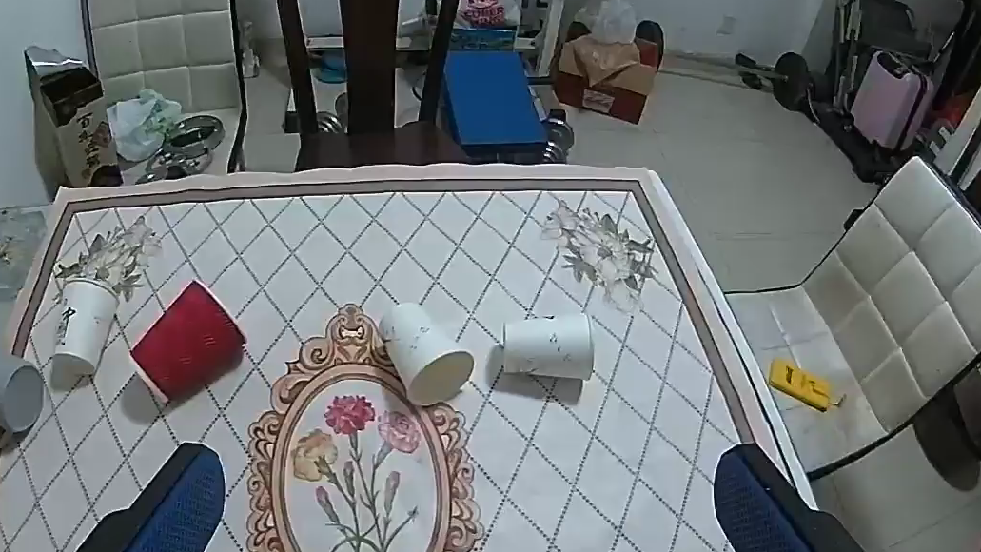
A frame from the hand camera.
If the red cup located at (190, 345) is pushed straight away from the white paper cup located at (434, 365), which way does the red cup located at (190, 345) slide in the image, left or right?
Left
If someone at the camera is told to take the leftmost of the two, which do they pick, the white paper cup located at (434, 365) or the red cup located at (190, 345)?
The red cup
